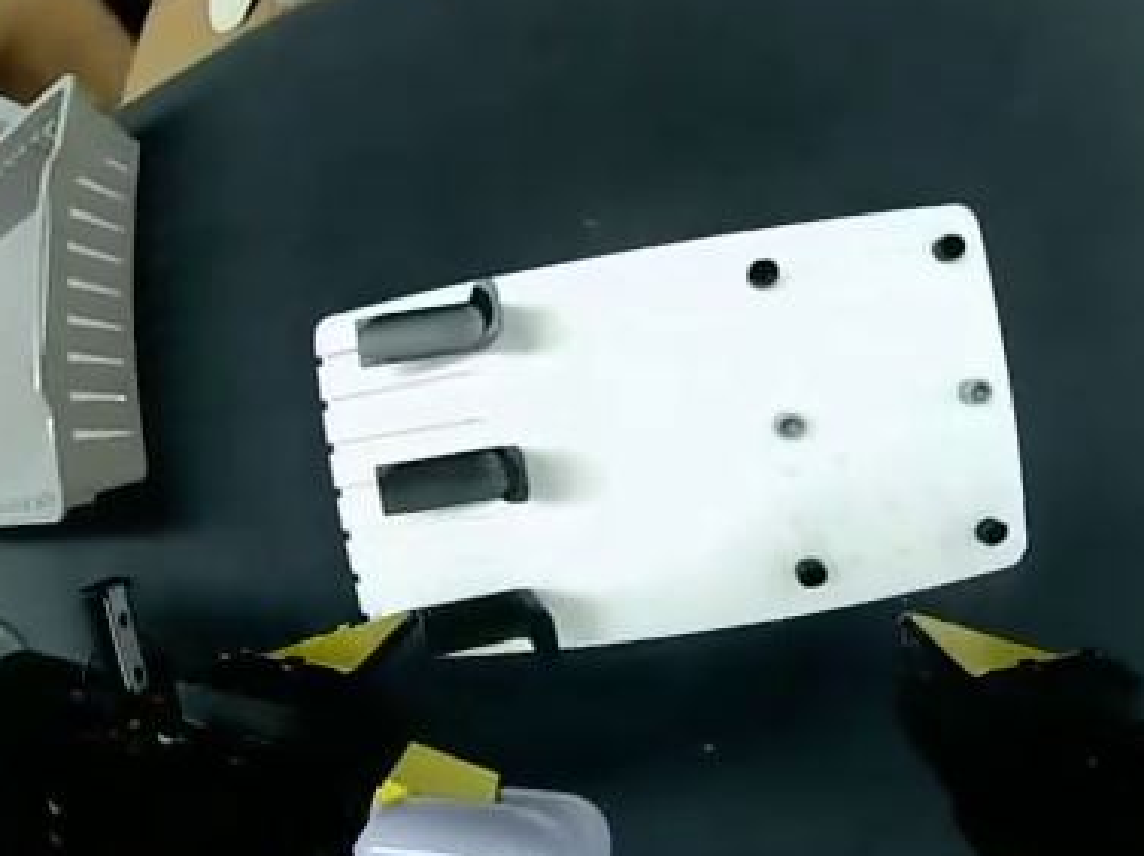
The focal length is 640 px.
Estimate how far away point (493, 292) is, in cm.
22.4
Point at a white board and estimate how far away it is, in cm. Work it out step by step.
Pixel: (644, 377)
Edges: (642, 249), (703, 630)
Span in pixels = √((703 - 642)² + (630 - 249)²) = 386 px
Real span ≈ 15.9 cm
Depth = focal length · real span / span in pixels = 640 · 15.9 / 386 = 26.4 cm
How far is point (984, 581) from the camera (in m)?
0.252
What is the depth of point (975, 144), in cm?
25.4
